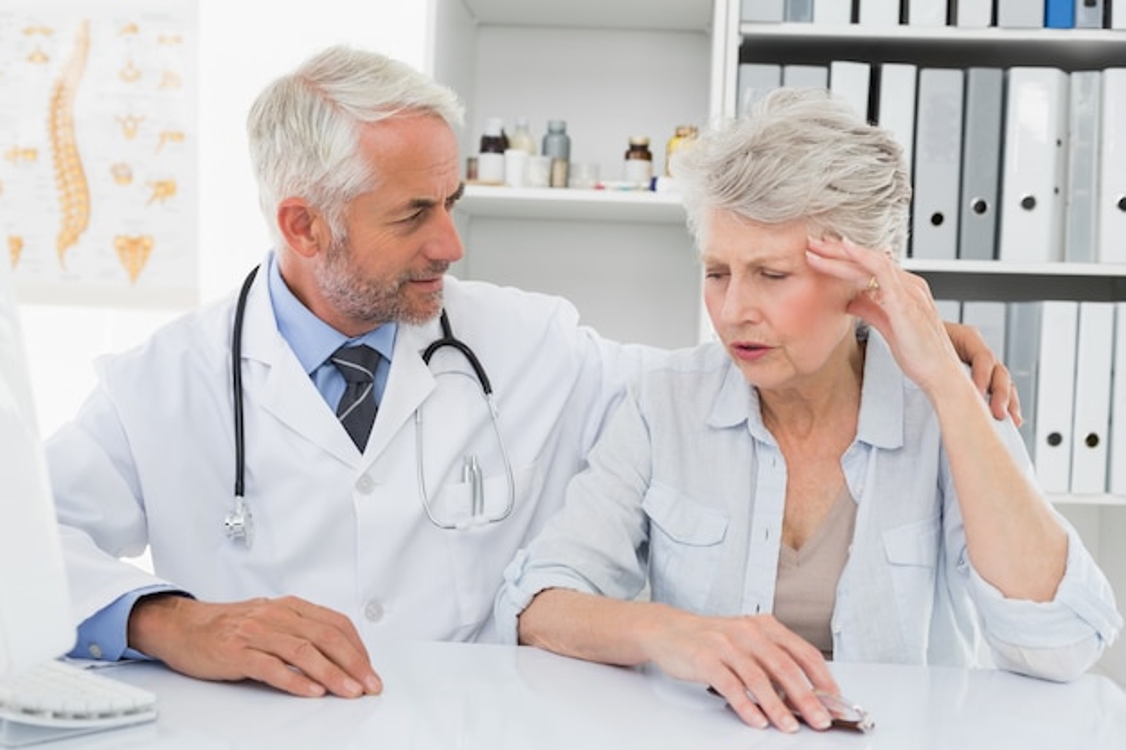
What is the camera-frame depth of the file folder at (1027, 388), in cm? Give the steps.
Edges: (1038, 303), (1031, 457)
True size across the view ≈ 25.7 cm
Apparent size = sqrt((1038 - 1031)^2 + (457 - 303)^2) = 154 px
Focal length ≈ 1250 px
Distance from the camera = focal length * true size / apparent size = 1250 * 25.7 / 154 = 208.6 cm
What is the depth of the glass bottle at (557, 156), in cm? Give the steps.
Edges: (556, 119), (556, 187)
True size across the view ≈ 12.2 cm
Apparent size = 187 - 119 = 68 px
Distance from the camera = focal length * true size / apparent size = 1250 * 12.2 / 68 = 224.3 cm
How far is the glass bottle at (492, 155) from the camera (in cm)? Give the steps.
Edges: (496, 118), (489, 184)
True size across the view ≈ 11.8 cm
Apparent size = sqrt((496 - 489)^2 + (184 - 118)^2) = 66 px
Distance from the camera = focal length * true size / apparent size = 1250 * 11.8 / 66 = 223.5 cm
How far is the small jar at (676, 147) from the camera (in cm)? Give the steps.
Edges: (698, 127), (665, 174)
True size across the view ≈ 9.9 cm
Apparent size = sqrt((698 - 665)^2 + (174 - 127)^2) = 57 px
Distance from the camera = focal length * true size / apparent size = 1250 * 9.9 / 57 = 217.1 cm
